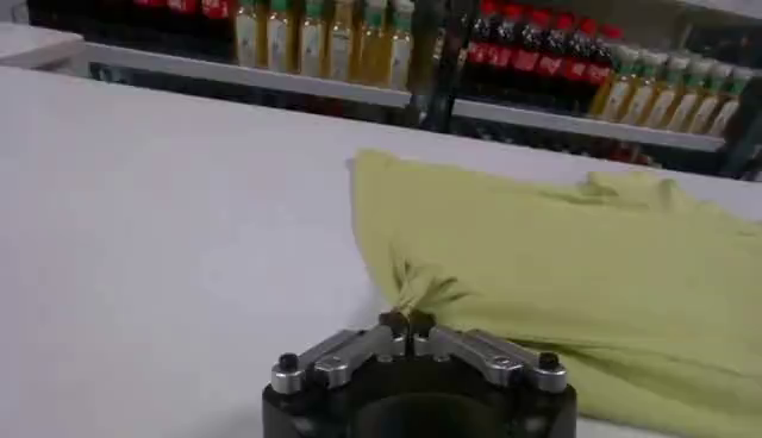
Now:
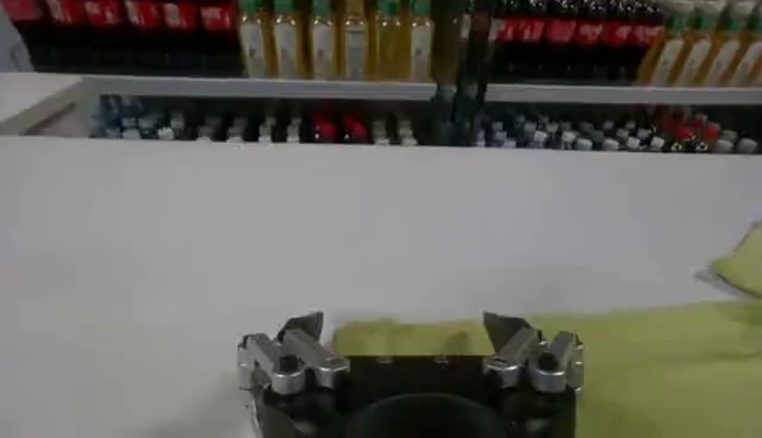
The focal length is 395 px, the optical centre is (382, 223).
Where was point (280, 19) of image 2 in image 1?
[274, 16]
